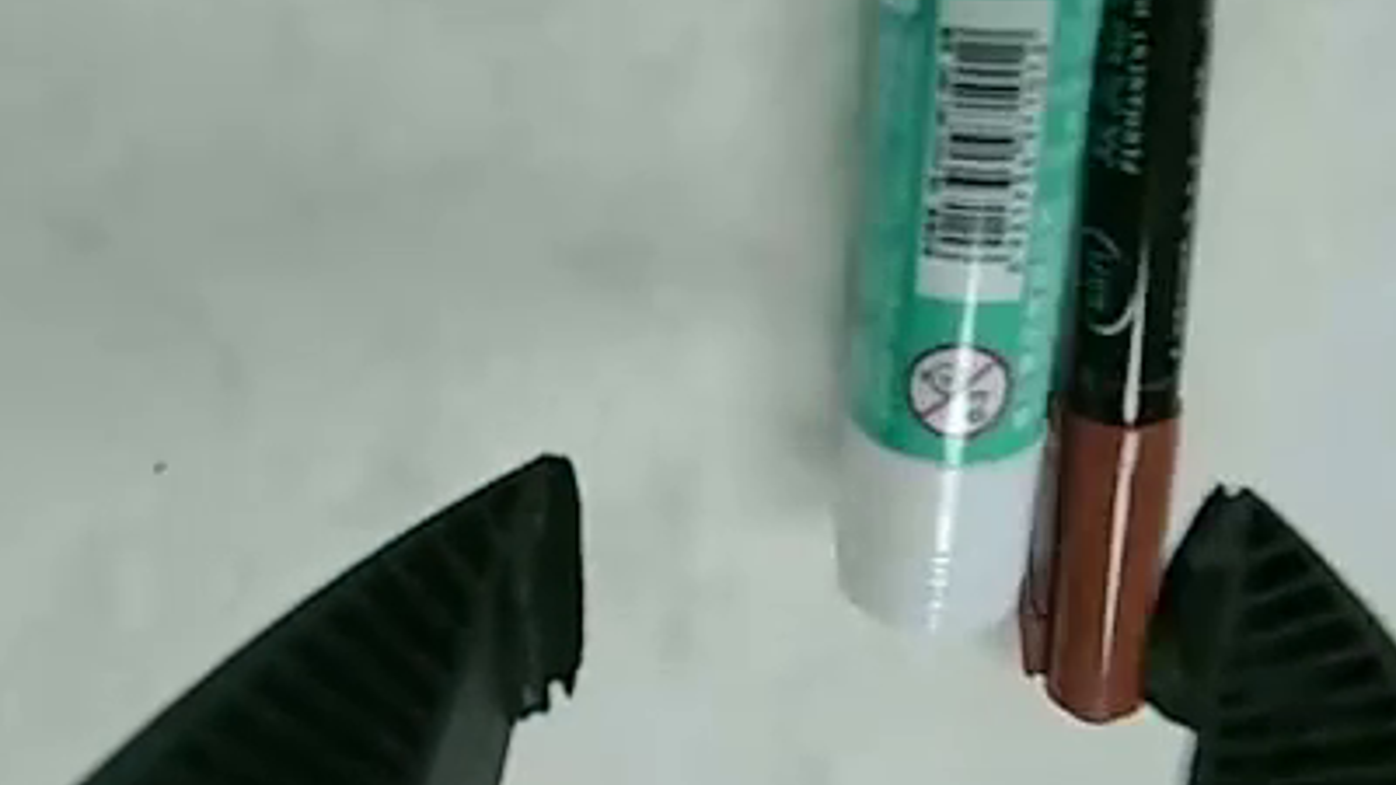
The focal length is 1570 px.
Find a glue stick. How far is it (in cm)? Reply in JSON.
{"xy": [964, 197], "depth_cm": 16.1}
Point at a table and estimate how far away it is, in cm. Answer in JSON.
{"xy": [64, 22], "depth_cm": 16.6}
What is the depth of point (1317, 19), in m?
0.17
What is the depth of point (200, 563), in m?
0.19
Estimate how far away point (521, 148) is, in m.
0.17
